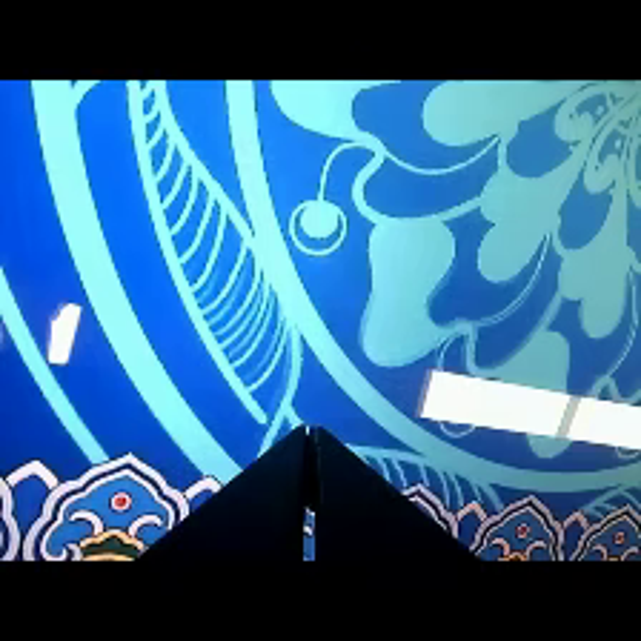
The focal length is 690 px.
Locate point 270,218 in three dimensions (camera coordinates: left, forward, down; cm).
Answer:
(1.8, 42.2, -6.9)

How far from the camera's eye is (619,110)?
0.487 metres

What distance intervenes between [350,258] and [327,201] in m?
0.040

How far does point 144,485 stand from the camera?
43.1 centimetres

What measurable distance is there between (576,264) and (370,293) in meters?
0.165

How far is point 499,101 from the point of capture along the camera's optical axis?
454 mm

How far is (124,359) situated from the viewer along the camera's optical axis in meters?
0.411

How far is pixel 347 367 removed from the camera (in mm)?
460

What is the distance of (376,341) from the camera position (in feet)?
1.516

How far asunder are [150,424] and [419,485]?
0.655 feet

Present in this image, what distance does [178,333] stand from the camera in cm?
41.8

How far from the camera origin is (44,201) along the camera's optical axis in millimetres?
378

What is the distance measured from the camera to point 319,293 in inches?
17.40

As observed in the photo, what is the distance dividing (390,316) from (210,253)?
0.426 feet

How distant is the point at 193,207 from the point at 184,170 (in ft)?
0.072

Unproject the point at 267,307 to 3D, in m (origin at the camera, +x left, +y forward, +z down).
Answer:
(0.020, 0.433, -0.015)

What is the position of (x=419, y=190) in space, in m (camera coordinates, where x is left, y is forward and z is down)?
(-0.078, 0.449, -0.092)

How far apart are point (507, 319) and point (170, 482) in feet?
0.852
